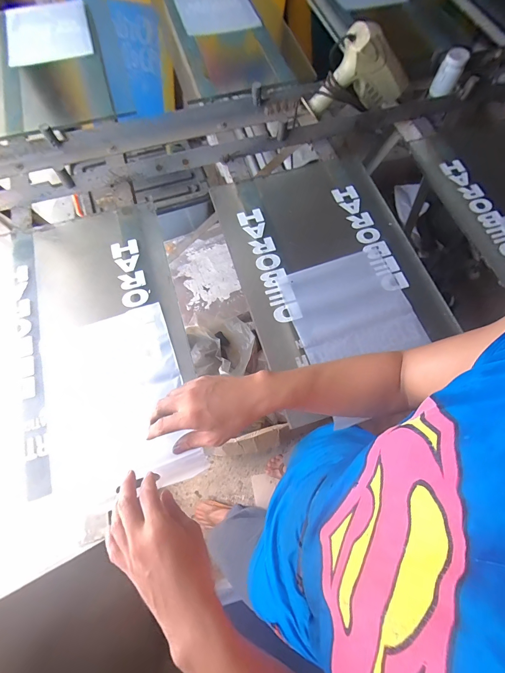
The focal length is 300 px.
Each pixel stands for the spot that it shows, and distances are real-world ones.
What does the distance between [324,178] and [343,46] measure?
309 millimetres

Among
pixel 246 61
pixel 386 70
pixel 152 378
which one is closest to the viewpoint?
pixel 152 378

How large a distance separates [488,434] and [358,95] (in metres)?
0.949

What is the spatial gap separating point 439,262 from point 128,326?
4.664 feet

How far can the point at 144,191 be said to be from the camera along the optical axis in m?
1.386

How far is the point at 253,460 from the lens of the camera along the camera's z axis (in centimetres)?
138.9

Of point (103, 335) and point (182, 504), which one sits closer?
point (103, 335)

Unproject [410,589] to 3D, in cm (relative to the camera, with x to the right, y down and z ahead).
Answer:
(11.8, 18.8, 22.6)

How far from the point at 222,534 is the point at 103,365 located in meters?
0.528

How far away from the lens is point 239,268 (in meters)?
0.677

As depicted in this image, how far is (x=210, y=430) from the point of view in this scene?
0.364m

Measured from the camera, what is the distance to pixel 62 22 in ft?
3.087

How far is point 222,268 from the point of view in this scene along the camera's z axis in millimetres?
1354

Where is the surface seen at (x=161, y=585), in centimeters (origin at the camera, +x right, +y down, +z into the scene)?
(-8.6, 23.6, 28.7)

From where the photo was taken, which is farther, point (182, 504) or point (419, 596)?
point (182, 504)

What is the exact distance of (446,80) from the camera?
36.86 inches

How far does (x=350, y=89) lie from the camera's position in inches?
31.26

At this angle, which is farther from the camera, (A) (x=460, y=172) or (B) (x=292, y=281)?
(A) (x=460, y=172)

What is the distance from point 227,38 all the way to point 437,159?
32.07 inches

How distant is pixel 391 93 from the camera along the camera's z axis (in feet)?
2.827

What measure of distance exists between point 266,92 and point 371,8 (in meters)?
0.724

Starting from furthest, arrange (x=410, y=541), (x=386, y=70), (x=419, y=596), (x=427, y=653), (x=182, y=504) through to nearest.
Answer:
(x=182, y=504) → (x=386, y=70) → (x=410, y=541) → (x=419, y=596) → (x=427, y=653)

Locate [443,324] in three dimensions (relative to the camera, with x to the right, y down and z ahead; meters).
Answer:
(0.414, -0.026, 0.656)
